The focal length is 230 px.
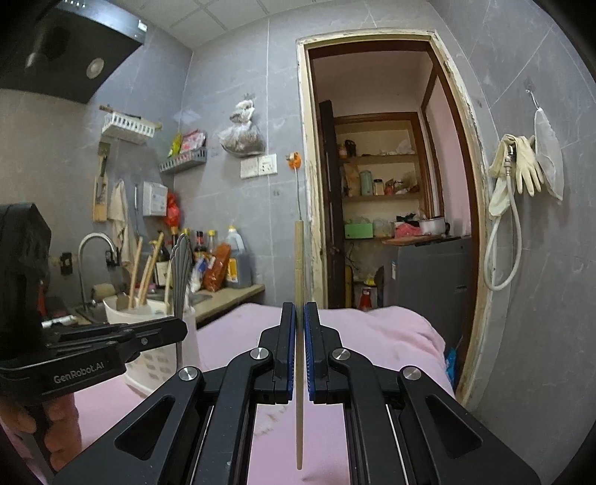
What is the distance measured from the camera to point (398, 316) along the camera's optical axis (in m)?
0.440

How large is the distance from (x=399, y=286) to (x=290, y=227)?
0.677 meters

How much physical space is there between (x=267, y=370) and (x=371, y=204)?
2.180m

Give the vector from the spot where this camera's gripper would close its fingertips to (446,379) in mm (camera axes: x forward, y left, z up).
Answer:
(101, -209, -145)

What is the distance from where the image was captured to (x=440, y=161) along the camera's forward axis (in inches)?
59.32

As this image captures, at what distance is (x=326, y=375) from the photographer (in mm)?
72

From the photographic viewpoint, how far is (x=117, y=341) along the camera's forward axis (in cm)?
9.2

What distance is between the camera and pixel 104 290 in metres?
0.646

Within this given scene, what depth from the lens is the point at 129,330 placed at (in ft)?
0.379

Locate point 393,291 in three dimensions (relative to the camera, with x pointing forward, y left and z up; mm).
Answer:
(1251, -574, -248)

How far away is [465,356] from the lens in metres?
0.768

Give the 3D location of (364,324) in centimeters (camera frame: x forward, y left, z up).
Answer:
(44.7, -14.4, -15.8)

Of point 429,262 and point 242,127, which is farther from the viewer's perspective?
point 429,262

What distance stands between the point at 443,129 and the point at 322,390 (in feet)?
6.112

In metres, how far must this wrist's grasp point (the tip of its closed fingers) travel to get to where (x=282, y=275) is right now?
0.815

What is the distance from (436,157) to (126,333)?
214.4 centimetres

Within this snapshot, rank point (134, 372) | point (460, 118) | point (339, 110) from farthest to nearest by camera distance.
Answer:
1. point (339, 110)
2. point (460, 118)
3. point (134, 372)

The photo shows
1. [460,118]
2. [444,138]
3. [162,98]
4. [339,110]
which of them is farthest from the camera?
[339,110]

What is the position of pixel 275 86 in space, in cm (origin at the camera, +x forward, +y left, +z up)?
(88.8, 9.6, 77.1)

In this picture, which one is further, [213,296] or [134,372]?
[213,296]

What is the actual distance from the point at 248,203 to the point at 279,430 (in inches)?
34.82

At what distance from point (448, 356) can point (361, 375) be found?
135.6cm

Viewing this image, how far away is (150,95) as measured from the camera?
84.2cm

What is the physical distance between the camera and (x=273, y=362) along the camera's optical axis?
0.078m

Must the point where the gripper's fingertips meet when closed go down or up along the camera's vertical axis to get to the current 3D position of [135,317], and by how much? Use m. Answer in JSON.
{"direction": "down", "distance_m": 0.041}

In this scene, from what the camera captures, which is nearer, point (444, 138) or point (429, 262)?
point (429, 262)

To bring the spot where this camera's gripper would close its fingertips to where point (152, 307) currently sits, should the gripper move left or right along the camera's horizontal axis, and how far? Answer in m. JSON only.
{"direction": "left", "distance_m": 0.218}
